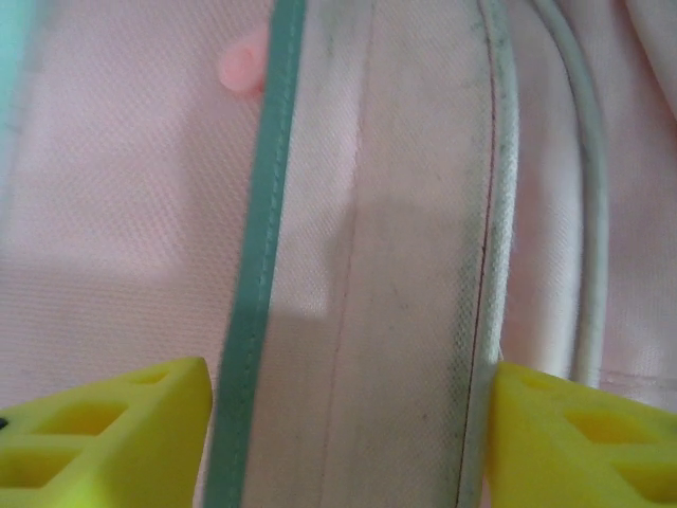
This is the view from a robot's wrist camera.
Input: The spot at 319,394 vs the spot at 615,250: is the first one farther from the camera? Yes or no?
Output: no
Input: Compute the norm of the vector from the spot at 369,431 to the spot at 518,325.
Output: 5.1 cm
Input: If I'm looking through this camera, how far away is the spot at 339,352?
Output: 9.6 cm
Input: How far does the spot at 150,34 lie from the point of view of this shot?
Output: 12.6 cm
